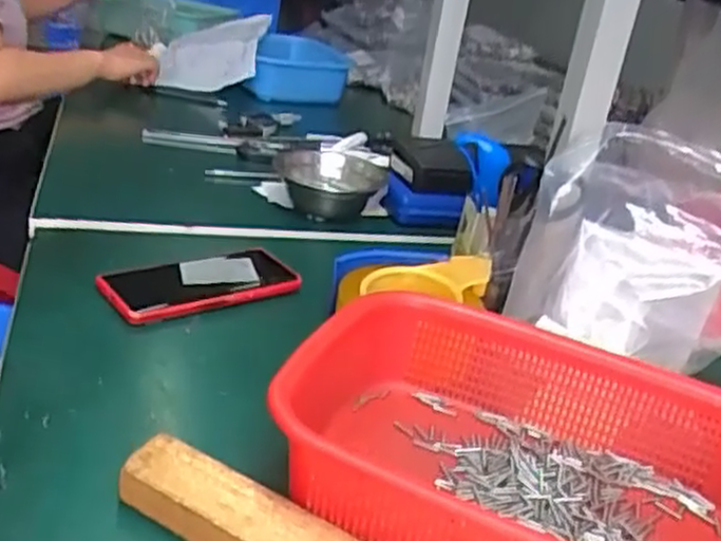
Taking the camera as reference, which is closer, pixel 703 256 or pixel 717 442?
pixel 717 442

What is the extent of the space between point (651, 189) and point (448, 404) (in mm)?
231

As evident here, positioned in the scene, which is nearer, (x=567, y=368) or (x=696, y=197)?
(x=567, y=368)

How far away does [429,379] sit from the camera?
0.573m

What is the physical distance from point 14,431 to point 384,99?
1.130 metres

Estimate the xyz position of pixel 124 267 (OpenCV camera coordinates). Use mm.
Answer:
(-203, -2, 664)

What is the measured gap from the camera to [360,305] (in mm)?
538

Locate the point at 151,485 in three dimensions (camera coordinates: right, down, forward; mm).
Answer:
(-113, 117, 418)

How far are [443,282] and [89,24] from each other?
1327 mm

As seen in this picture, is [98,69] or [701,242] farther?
[98,69]

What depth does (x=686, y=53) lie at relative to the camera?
3.183 feet

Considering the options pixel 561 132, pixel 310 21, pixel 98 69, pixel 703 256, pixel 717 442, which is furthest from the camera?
pixel 310 21

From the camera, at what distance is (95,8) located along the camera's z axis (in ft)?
5.314

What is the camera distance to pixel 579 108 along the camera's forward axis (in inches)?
26.26

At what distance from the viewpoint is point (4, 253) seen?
1309 mm

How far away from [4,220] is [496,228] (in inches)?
36.94

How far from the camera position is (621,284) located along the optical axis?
2.018ft

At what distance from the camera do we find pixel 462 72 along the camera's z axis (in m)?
1.235

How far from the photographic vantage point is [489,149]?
26.57 inches

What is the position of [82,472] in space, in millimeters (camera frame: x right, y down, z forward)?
(-161, 117, 444)

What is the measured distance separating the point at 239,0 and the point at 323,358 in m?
1.347

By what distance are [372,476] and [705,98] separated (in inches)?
29.22

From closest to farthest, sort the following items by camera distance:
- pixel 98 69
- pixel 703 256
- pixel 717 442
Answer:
pixel 717 442 < pixel 703 256 < pixel 98 69
